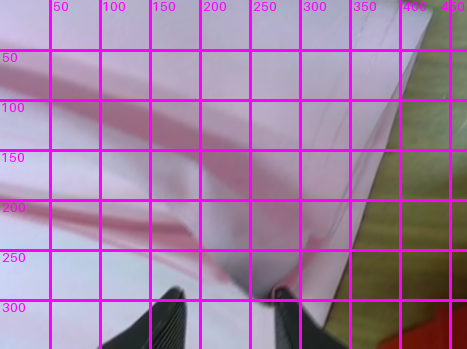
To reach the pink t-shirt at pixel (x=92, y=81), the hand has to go left.
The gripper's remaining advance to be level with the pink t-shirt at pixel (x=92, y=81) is 3.3 inches.
